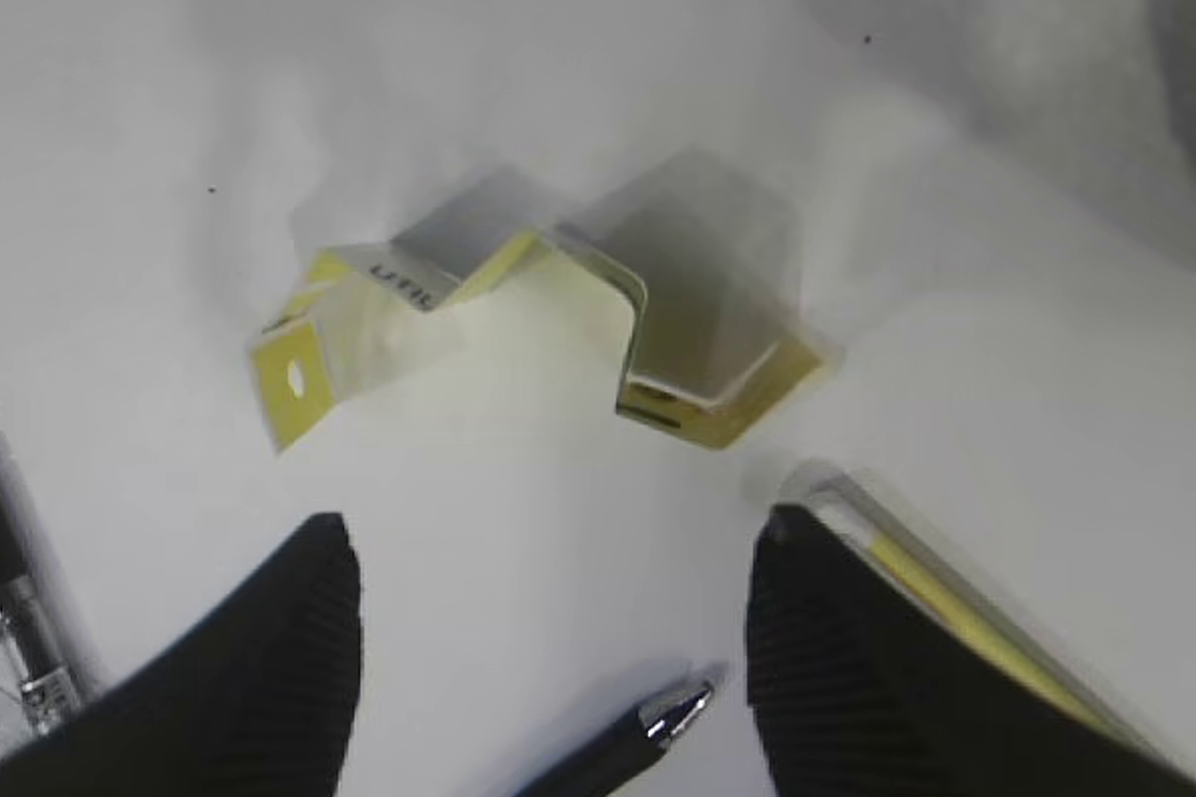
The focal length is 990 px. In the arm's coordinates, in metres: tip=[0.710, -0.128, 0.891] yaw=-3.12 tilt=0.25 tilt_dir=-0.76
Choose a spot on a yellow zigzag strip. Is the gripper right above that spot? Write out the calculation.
Yellow zigzag strip: at (697, 417)
Spot straight below the gripper: (615, 339)
Offset right in the image ≈ 0.018 m
Offset up in the image ≈ -0.010 m
Image right, in the arm's axes = (cos(yaw), sin(yaw)) = (cos(-3.12), sin(-3.12)) = (-1.000, -0.022)
Image up, in the arm's axes = (-sin(yaw), cos(yaw)) = (0.022, -1.000)
Move = offset right * image right + offset up * image up = 0.018 * (-1.000, -0.022) + (-0.010) * (0.022, -1.000) = (-0.018, 0.010) m
Target = tip + move = (0.710, -0.128) + (-0.018, 0.010) = (0.692, -0.118) m
Distance to move = sqrt((-0.018)^2 + 0.010^2) = 0.021 m
Lined up (within 0.02 m)? 0.021 >= 0.02, so no
